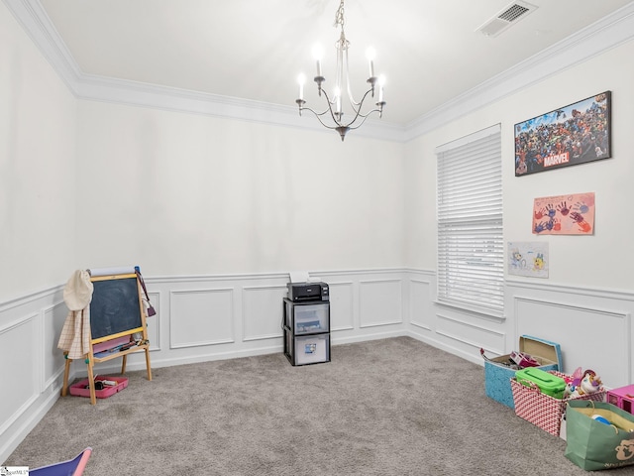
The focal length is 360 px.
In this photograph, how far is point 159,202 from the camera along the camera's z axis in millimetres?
3637

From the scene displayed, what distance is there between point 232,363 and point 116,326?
3.87 ft

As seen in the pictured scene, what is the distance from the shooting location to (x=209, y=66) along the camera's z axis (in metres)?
3.18

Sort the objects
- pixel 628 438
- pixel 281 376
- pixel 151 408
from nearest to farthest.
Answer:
pixel 628 438
pixel 151 408
pixel 281 376

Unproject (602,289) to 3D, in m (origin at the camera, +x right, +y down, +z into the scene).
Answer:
(2.05, 0.37, 2.58)

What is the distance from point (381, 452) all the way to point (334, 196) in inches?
114

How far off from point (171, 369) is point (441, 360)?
273cm

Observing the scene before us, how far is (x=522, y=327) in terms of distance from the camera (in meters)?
3.20

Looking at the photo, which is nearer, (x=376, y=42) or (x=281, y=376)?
(x=376, y=42)

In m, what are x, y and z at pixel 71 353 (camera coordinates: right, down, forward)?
(-1.84, 0.87, 2.71)

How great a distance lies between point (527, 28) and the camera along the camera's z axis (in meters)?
2.64

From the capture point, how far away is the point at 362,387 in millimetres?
3100

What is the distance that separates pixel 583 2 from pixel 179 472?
3.78 m

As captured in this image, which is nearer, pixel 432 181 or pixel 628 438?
pixel 628 438

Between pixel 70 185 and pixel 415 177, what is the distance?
3.75 m

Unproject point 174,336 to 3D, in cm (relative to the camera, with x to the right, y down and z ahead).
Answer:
(-145, 100, 366)

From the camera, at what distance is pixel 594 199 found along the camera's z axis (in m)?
2.66

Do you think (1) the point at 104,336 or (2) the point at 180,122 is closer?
(1) the point at 104,336

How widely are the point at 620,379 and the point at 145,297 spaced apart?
3.83 meters

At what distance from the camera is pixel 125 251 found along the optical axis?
352cm

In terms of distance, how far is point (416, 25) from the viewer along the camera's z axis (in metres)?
2.57

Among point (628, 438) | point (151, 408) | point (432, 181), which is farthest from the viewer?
point (432, 181)

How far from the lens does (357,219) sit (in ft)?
14.9
